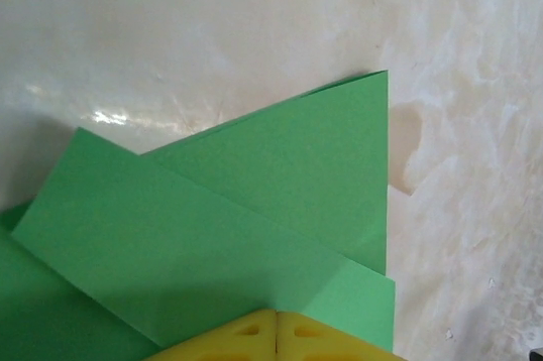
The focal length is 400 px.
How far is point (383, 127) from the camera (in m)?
0.102
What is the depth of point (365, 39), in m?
0.093
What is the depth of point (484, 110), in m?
0.154
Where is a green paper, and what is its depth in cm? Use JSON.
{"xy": [175, 258], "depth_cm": 6.9}
